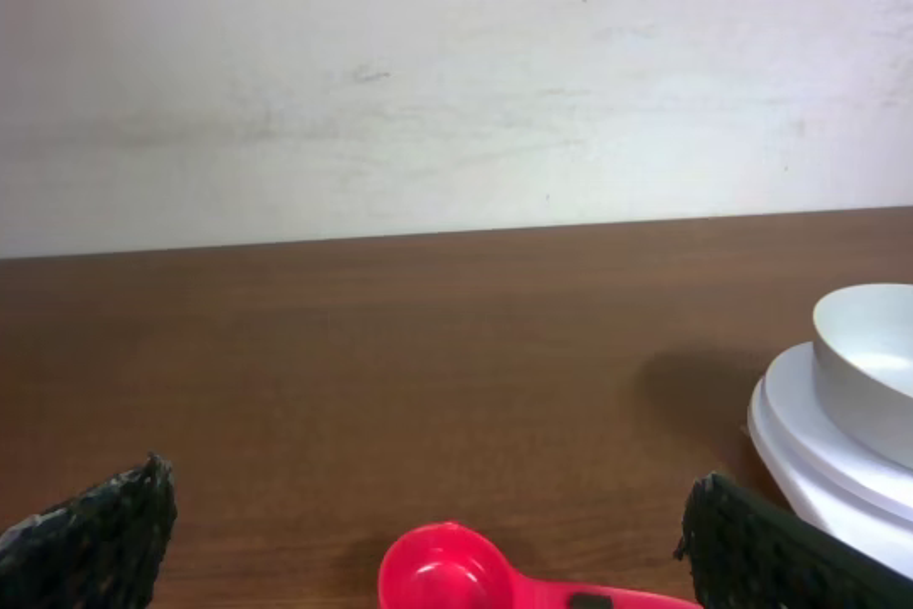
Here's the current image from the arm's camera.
**Question:** Which horizontal direction in the frame leads the scoop at [447, 572] to the round white bowl at [898, 330]?
**Answer:** right

**Question:** The direction from the scoop at [447, 572] to the round white bowl at [898, 330] in the image: down or up?
**Answer:** up

**Question:** Moving forward 10 cm, would the gripper's fingertips stop short of the round white bowl at [898, 330]? Yes or no?
**Answer:** yes

